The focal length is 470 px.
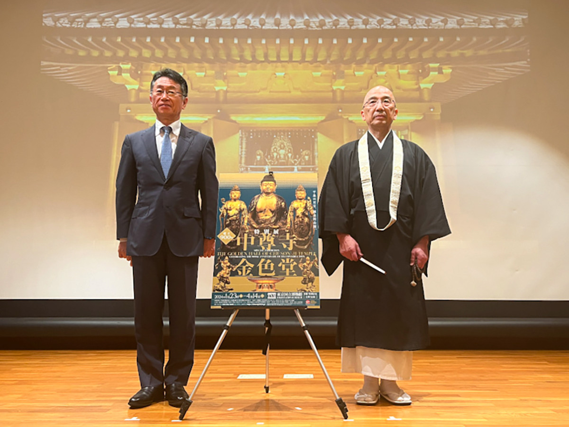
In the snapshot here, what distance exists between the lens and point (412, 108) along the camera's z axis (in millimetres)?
4422

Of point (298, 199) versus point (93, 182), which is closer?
point (298, 199)

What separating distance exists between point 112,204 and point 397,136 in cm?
285

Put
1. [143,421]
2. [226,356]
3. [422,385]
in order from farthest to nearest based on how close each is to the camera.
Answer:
1. [226,356]
2. [422,385]
3. [143,421]

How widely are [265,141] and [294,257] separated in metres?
2.16

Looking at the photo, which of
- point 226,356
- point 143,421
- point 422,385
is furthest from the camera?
point 226,356

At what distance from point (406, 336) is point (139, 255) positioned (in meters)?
1.43

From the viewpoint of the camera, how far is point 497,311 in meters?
4.31

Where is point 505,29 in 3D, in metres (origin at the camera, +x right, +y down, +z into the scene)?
(2.13, -1.77, 4.53)

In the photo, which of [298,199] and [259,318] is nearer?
[298,199]

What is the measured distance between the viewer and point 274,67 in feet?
14.7

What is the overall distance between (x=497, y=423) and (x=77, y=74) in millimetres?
4434

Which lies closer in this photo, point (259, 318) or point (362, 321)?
point (362, 321)

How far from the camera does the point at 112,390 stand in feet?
9.10

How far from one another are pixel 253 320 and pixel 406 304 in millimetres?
2065

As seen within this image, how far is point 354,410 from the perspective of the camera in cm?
234

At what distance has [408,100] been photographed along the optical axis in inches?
174

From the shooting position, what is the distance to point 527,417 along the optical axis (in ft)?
7.33

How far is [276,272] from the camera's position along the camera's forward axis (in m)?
2.41

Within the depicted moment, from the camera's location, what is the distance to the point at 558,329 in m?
4.15

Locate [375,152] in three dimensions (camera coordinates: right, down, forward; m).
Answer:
(0.51, -0.35, 2.64)

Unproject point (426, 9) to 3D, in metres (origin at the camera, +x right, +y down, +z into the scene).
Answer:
(1.37, -1.98, 4.55)

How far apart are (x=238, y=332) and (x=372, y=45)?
296 centimetres
